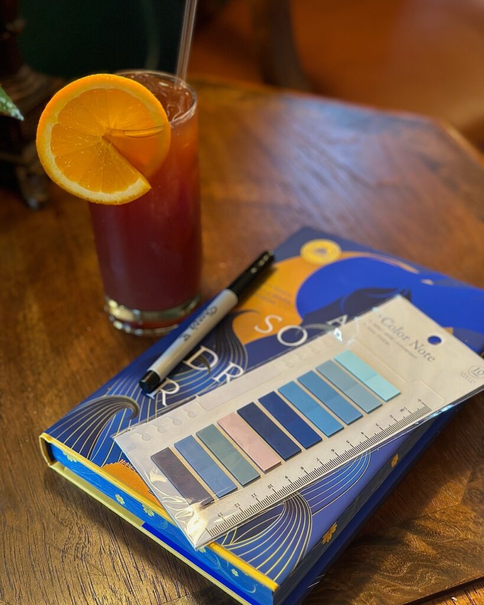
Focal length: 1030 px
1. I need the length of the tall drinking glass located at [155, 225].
Around 15.6 cm.
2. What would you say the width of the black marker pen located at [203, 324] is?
Around 1.1 cm.
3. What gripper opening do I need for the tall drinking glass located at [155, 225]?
Around 6.7 cm.
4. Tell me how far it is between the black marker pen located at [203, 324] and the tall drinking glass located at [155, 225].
Around 6.7 cm.
